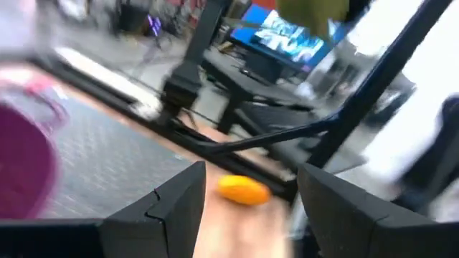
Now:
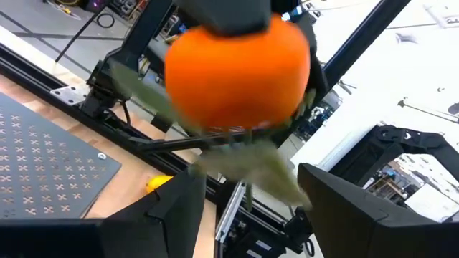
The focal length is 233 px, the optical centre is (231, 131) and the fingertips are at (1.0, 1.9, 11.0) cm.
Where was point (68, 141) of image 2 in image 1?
[147, 147]
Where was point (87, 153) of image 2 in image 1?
[165, 156]
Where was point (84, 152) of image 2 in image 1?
[162, 155]
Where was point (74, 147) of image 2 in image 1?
[152, 152]
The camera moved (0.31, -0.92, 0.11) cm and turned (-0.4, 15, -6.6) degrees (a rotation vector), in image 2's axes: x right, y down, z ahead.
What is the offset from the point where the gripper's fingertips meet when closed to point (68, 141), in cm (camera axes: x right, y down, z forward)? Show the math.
Same point in image 1: (147, 147)
Lens distortion: small
Without the rotation = (147, 147) rotated by (0.4, -15, 6.6) degrees = (68, 133)
Shift in y = 133 − 141 = -8 px, too small to triangulate
Estimated depth ≈ 25.2 cm
Right of the camera ≈ -17.9 cm
Down from the camera ≈ 1.1 cm
From the fingertips = (right, down, depth) − fingertips = (-17.9, 1.1, 25.2) − (1.0, 1.9, 11.0) = (-18.9, -0.8, 14.2) cm
Between the fingers? no
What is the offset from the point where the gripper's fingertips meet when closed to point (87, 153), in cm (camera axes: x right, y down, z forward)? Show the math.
Same point in image 1: (165, 156)
Lens distortion: small
Without the rotation = (165, 156) rotated by (0.4, -15, 6.6) degrees = (89, 145)
Shift in y = 145 − 153 = -8 px, too small to triangulate
Estimated depth ≈ 25.7 cm
Right of the camera = (x − centre x) × depth / focal length = (87 − 231) × 25.7 / 233 = -15.9 cm
Down from the camera = (y − centre y) × depth / focal length = (153 − 131) × 25.7 / 233 = 2.4 cm
From the fingertips = (right, down, depth) − fingertips = (-15.9, 2.4, 25.7) − (1.0, 1.9, 11.0) = (-16.9, 0.5, 14.7) cm
Between the fingers? no
